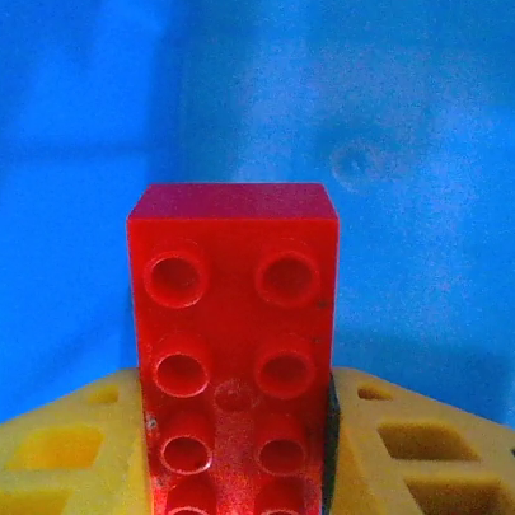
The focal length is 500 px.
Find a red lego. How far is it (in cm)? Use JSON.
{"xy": [233, 261], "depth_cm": 7.6}
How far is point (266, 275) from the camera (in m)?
0.077
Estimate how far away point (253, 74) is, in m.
0.174
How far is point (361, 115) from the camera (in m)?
0.167
